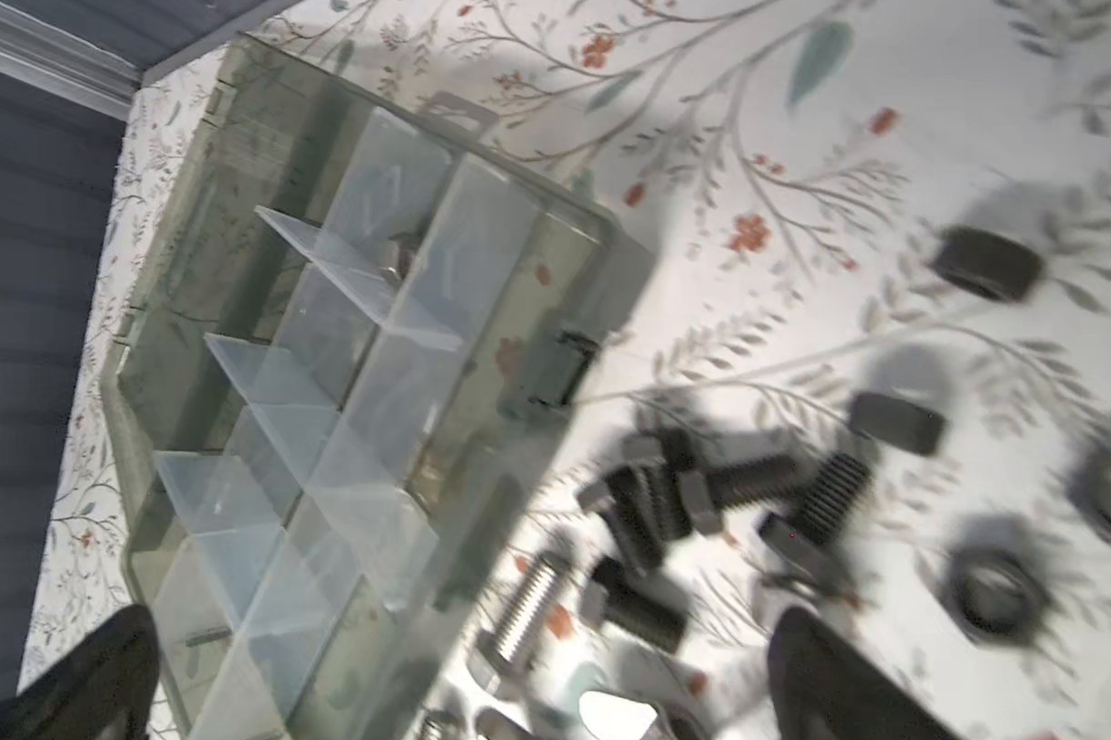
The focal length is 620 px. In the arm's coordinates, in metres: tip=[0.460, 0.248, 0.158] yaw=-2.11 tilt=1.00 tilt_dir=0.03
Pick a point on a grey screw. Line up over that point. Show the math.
Grey screw: at (499, 655)
Where the gripper would land: (741, 570)
Error right in the picture ≈ -0.086 m
Error up in the picture ≈ -0.031 m
Picture right, in the arm's axes = (cos(yaw), sin(yaw)) = (cos(-2.11), sin(-2.11)) = (-0.513, -0.858)
Picture up, in the arm's axes = (-sin(yaw), cos(yaw)) = (0.858, -0.513)
Move = error right × picture right + error up × picture up = -0.086 × (-0.513, -0.858) + (-0.031) × (0.858, -0.513) = (0.018, 0.090) m
Goal = tip + move = (0.460, 0.248) + (0.018, 0.090) = (0.478, 0.338) m
Distance to move = √(0.018² + 0.090²) = 0.092 m
Lined up before the move (within 0.02 m)? 0.092 ≥ 0.02, so no
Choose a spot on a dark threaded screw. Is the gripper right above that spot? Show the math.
Dark threaded screw: at (608, 495)
Where the gripper would land: (741, 570)
Error right in the picture ≈ -0.034 m
Error up in the picture ≈ 0.023 m
Picture right, in the arm's axes = (cos(yaw), sin(yaw)) = (cos(-2.11), sin(-2.11)) = (-0.513, -0.858)
Picture up, in the arm's axes = (-sin(yaw), cos(yaw)) = (0.858, -0.513)
Move = error right × picture right + error up × picture up = -0.034 × (-0.513, -0.858) + 0.023 × (0.858, -0.513) = (0.037, 0.017) m
Goal = tip + move = (0.460, 0.248) + (0.037, 0.017) = (0.497, 0.265) m
Distance to move = √(0.037² + 0.017²) = 0.041 m
Lined up (within 0.02 m)? 0.041 ≥ 0.02, so no
